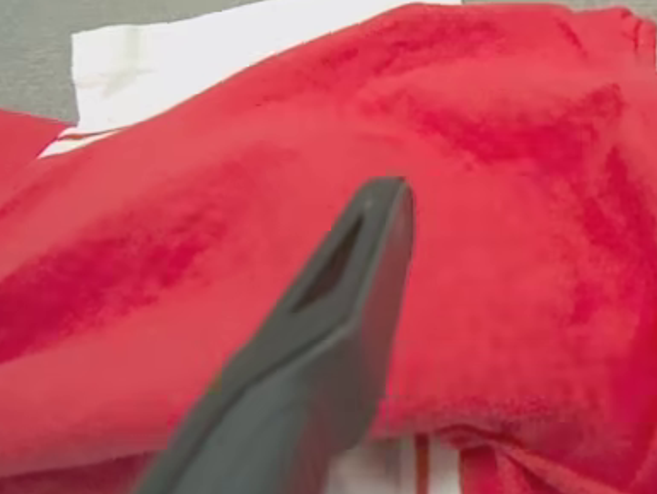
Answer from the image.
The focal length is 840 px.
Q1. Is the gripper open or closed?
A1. Can't tell; it looks like one piece.

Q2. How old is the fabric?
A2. Can't tell from the photo.

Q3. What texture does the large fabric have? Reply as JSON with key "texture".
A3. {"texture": "soft, velvety"}

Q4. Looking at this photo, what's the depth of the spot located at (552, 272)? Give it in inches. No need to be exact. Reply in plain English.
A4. Seen from the camera, the spot located at (552, 272) lies at a depth of 7 in.

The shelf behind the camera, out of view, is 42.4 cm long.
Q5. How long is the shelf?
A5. 42.4 cm

